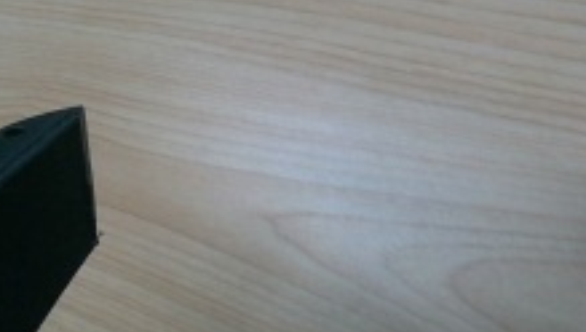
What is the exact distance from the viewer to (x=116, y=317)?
144 millimetres

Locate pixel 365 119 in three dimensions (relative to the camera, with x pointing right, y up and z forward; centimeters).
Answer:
(2.0, 1.3, 15.9)

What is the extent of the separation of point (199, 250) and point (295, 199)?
1.07 inches

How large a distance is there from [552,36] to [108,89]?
5.49 inches

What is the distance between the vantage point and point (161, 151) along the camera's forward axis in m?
0.171

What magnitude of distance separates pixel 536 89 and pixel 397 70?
38mm

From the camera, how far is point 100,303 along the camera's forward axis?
0.147 m

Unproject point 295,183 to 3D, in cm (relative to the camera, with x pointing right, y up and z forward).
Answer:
(0.1, -0.4, 15.3)

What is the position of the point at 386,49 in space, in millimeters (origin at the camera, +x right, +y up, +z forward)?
(28, 35, 171)

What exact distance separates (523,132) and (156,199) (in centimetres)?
9.8

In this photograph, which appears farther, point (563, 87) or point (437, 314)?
point (563, 87)

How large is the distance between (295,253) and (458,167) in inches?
1.77

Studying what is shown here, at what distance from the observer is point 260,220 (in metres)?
0.149

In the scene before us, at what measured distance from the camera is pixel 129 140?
17.7 centimetres

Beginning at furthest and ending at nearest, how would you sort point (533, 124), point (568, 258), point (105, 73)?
1. point (105, 73)
2. point (533, 124)
3. point (568, 258)

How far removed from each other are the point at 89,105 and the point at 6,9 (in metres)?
0.087

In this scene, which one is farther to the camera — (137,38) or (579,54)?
(137,38)

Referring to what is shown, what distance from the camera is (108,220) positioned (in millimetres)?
161

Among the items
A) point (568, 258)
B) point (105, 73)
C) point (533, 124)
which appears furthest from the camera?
point (105, 73)

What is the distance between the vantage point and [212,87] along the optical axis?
0.182 meters

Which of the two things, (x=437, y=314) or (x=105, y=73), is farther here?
(x=105, y=73)

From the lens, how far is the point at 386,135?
153 mm

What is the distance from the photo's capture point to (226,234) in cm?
14.9
